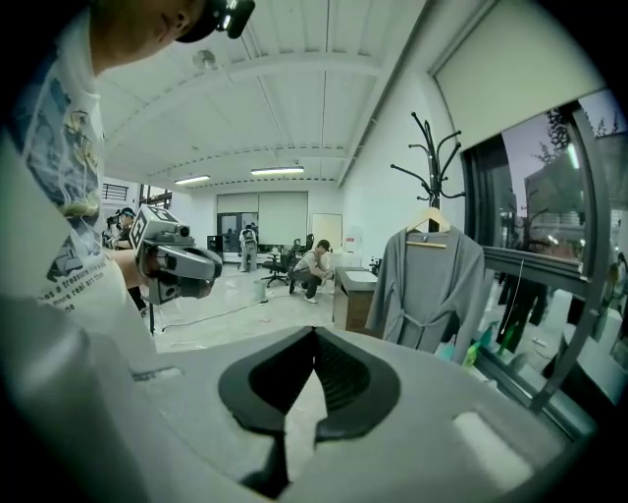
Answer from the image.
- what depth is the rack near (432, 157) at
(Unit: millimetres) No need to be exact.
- 492mm.
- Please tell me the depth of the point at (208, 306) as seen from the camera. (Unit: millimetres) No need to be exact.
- 1958mm.
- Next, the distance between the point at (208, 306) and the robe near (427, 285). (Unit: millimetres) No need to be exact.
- 2673mm.
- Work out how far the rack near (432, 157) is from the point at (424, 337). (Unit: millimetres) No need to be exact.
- 764mm.
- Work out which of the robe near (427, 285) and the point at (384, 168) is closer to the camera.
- The robe near (427, 285).
